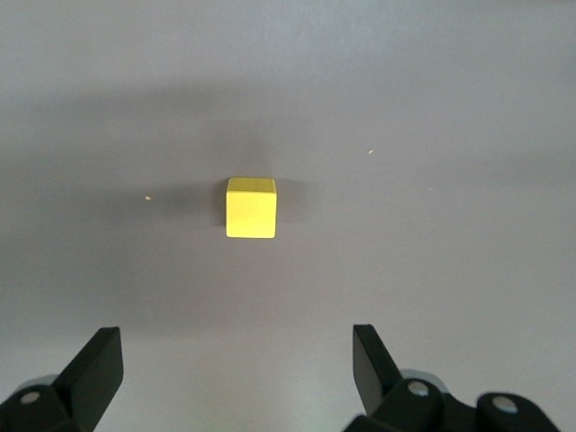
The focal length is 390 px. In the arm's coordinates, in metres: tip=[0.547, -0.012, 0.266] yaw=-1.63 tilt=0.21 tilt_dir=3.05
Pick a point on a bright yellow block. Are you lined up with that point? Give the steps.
Bright yellow block: at (251, 195)
Where the gripper would land: (252, 164)
Offset right in the image ≈ 0.000 m
Offset up in the image ≈ -0.019 m
Image right, in the arm's axes = (cos(yaw), sin(yaw)) = (cos(-1.63), sin(-1.63)) = (-0.059, -0.998)
Image up, in the arm's axes = (-sin(yaw), cos(yaw)) = (0.998, -0.059)
Move = offset right · image right + offset up · image up = 0.000 · (-0.059, -0.998) + (-0.019) · (0.998, -0.059) = (-0.019, 0.001) m
Target = tip + move = (0.547, -0.012) + (-0.019, 0.001) = (0.528, -0.011) m
Distance to move = √((-0.019)² + 0.001²) = 0.019 m
Lined up (within 0.02 m)? 0.019 < 0.02, so yes
